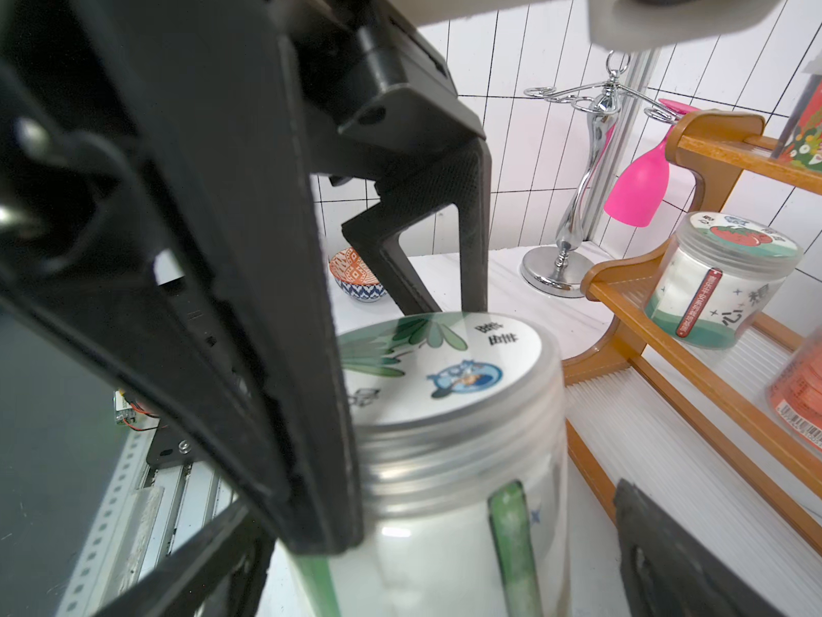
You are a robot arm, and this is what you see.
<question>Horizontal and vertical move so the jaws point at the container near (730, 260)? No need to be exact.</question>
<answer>22 centimetres right / 0 centimetres up</answer>
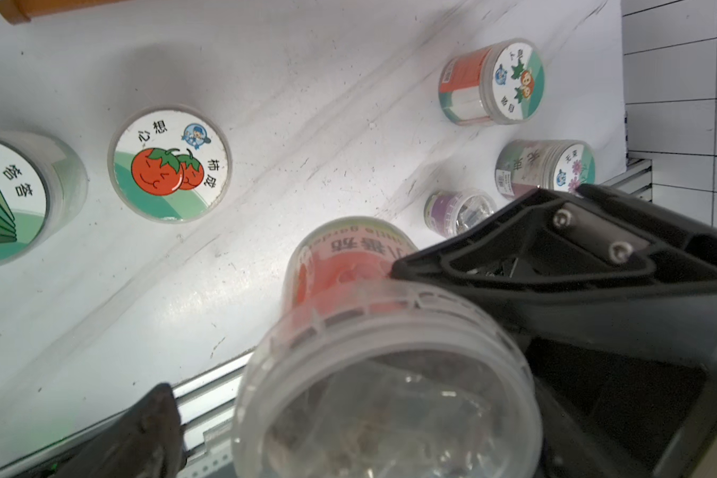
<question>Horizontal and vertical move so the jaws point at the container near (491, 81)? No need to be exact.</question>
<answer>15 centimetres right / 2 centimetres up</answer>
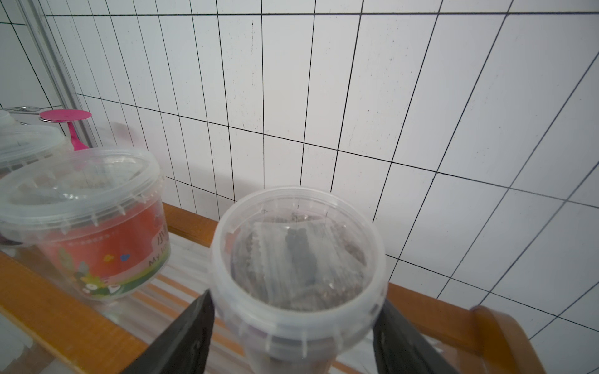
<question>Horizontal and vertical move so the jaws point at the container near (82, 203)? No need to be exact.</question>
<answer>10 centimetres left / 4 centimetres up</answer>
